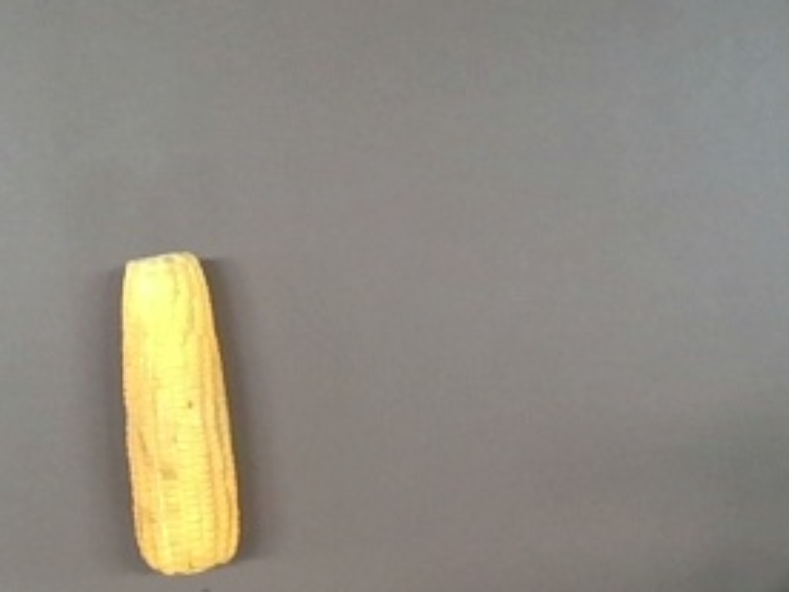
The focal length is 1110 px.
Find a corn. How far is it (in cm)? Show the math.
Location: (181, 459)
Edge pixels: (160, 254), (192, 570)
Apparent span = sqrt((192 - 160)^2 + (570 - 254)^2) = 318 px
True span: about 15.4 cm
Depth = focal length * true span / apparent span = 1110 * 15.4 / 318 = 53.8 cm
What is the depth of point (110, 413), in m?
0.569
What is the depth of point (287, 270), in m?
0.562
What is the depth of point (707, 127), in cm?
55.9
